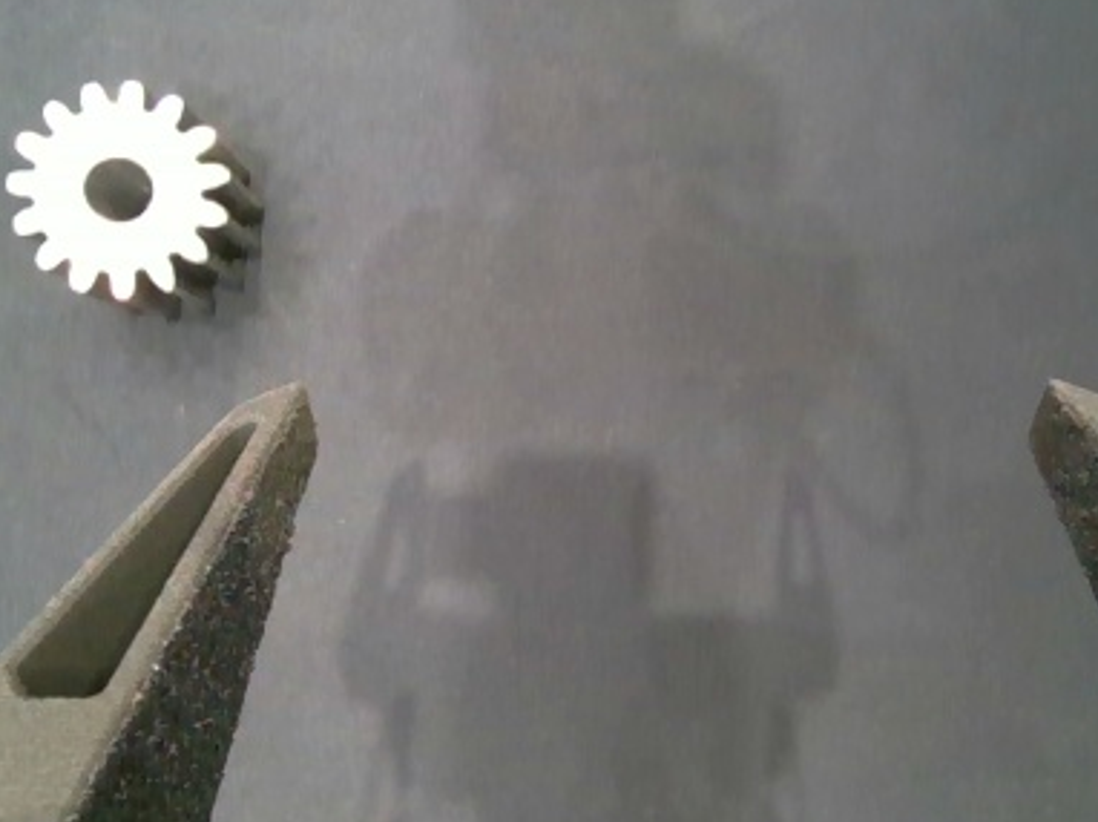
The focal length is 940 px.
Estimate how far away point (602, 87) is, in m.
0.26
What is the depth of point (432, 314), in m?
0.25
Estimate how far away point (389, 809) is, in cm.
24.8
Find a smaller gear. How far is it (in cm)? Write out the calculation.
Location: (145, 211)
Edges: (50, 270), (204, 127)
Size in pixels = sqrt((204 - 50)^2 + (270 - 127)^2) = 210 px
True size ≈ 4.9 cm
Depth = focal length * true size / size in pixels = 940 * 4.9 / 210 = 21.9 cm
